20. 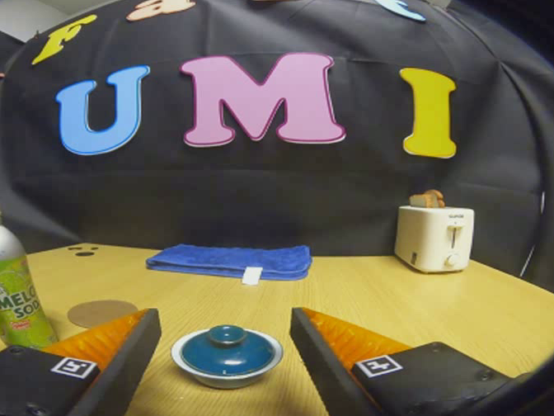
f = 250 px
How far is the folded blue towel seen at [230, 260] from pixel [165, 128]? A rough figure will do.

Somewhere around 38 centimetres.

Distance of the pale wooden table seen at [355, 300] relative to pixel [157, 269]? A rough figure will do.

Approximately 39 centimetres.

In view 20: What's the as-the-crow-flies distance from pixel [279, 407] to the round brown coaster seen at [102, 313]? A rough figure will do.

Looks like 26 centimetres.

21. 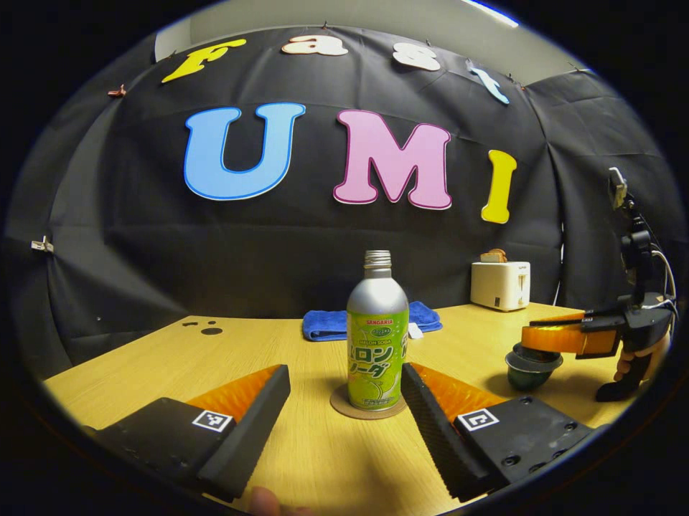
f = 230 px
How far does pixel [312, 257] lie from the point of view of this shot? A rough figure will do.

About 55 centimetres.

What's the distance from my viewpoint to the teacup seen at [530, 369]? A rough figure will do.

The teacup seen at [530, 369] sits about 16 centimetres away.

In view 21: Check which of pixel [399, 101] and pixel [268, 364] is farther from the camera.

Pixel [399, 101] is further away.

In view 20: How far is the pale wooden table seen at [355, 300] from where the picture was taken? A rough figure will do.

It's roughly 35 centimetres from the lens.

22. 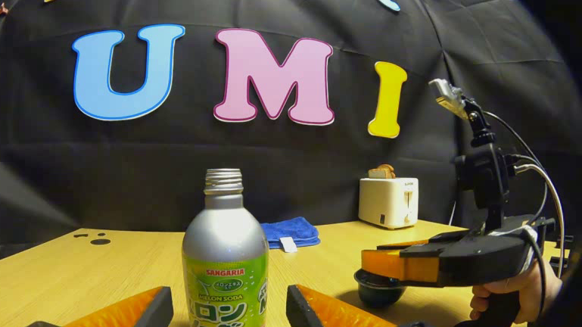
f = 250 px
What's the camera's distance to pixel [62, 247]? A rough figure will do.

Its depth is about 34 centimetres.

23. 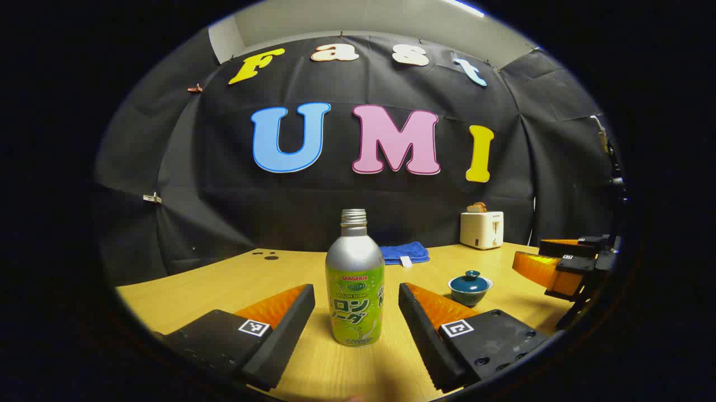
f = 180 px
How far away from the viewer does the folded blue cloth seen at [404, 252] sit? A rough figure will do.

59 centimetres, roughly.

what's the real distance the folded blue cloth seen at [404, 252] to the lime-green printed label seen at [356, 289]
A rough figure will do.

Best guess: 47 centimetres.

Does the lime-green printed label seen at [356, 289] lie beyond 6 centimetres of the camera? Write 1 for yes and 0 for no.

1

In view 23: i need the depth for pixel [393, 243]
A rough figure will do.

It's 67 centimetres away.

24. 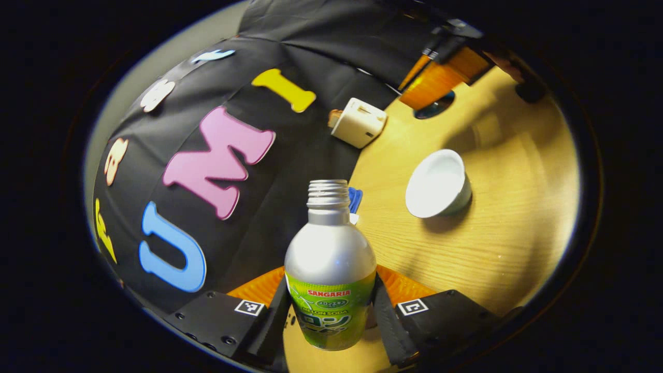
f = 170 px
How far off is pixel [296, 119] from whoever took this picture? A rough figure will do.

Maybe 54 centimetres.

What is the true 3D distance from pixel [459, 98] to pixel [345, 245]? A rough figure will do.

The distance is about 34 centimetres.

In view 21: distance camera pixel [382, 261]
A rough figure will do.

21 centimetres.

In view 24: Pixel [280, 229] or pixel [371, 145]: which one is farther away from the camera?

My answer is pixel [371, 145].

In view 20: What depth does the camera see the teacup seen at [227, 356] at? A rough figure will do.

It's about 14 centimetres away.

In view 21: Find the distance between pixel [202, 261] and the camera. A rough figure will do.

Estimated at 49 centimetres.

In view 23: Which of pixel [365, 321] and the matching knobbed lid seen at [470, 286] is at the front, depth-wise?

Pixel [365, 321], I think.

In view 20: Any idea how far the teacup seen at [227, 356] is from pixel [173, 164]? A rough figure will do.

Approximately 52 centimetres.

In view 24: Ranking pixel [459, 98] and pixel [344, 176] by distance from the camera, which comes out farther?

Probably pixel [344, 176].

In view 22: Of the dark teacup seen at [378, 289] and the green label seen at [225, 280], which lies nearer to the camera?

the green label

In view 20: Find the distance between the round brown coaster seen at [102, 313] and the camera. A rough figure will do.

Around 24 centimetres.

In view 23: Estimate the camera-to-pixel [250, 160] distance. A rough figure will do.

Looks like 56 centimetres.

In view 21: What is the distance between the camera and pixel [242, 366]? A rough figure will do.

30 centimetres, roughly.

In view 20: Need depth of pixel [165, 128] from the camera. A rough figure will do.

53 centimetres or so.

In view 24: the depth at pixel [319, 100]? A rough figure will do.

About 60 centimetres.

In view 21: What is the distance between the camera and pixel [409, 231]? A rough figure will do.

Around 59 centimetres.

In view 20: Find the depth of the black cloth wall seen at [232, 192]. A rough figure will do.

Somewhere near 57 centimetres.

